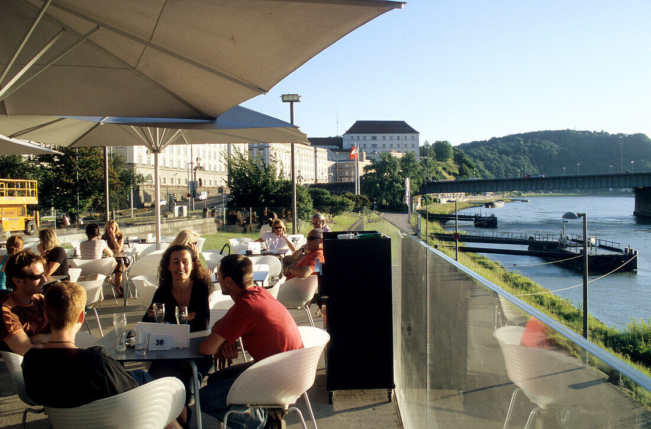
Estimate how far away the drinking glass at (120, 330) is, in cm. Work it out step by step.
Opposite edges: (120, 313), (120, 351)
Physical size ≈ 25.4 cm
Size in the image = 351 - 313 = 38 px
Focal length ≈ 520 px
Depth = focal length × physical size / size in the image = 520 × 25.4 / 38 = 347.6 cm
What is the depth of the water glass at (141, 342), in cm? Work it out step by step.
Opposite edges: (140, 325), (140, 354)
Physical size ≈ 18.5 cm
Size in the image = 354 - 325 = 29 px
Depth = focal length × physical size / size in the image = 520 × 18.5 / 29 = 331.7 cm
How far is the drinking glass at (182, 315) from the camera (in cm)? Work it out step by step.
Opposite edges: (181, 305), (181, 324)
Physical size ≈ 12.8 cm
Size in the image = 324 - 305 = 19 px
Depth = focal length × physical size / size in the image = 520 × 12.8 / 19 = 350.3 cm
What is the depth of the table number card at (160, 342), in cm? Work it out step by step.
Opposite edges: (148, 343), (171, 343)
Physical size ≈ 14.9 cm
Size in the image = 171 - 148 = 23 px
Depth = focal length × physical size / size in the image = 520 × 14.9 / 23 = 336.9 cm
